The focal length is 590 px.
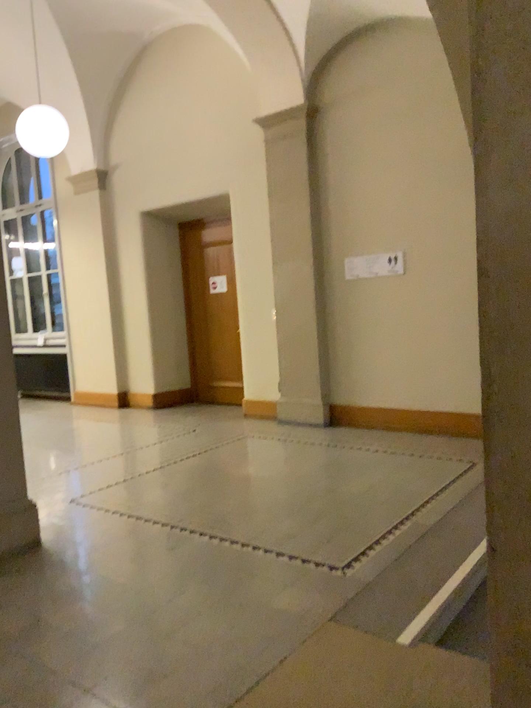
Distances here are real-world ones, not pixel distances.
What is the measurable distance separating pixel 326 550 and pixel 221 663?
107cm

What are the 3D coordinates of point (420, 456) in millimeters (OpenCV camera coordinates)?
(1305, 920, 4906)

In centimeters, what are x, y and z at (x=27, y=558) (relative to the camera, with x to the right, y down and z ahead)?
(-132, 119, 328)

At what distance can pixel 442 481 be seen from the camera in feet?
13.5

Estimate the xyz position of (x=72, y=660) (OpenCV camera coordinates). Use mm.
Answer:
(-753, 1232, 2297)

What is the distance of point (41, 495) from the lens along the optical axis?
13.9 ft

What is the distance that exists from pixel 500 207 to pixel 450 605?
2.02 m

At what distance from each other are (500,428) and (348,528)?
2.42m

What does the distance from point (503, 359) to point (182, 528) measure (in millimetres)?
2768

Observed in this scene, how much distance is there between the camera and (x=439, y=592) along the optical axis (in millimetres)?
2596

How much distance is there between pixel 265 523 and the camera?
11.8ft

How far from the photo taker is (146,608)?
2643mm

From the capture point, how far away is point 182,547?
328 cm

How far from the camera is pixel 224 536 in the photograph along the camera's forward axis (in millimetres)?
3398

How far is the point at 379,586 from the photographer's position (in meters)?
2.70

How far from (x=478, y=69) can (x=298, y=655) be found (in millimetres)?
2038

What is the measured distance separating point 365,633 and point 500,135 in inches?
78.2

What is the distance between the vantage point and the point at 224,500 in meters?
3.99
